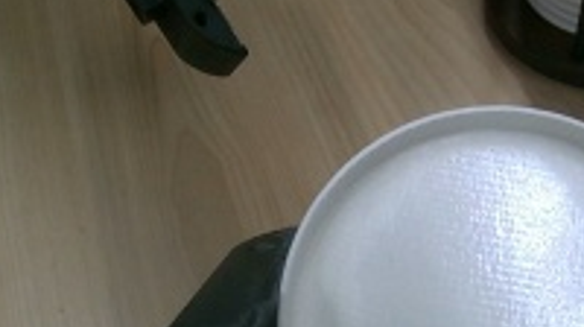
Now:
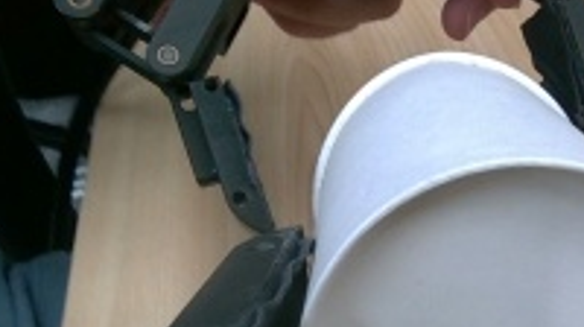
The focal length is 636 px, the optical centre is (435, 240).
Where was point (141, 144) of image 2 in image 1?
out of view
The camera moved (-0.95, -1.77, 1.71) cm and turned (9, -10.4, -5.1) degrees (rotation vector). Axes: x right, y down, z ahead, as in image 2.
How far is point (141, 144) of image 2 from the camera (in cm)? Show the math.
Match in image 1: out of view, so can't triangulate
Estimated depth ~ 34.5 cm
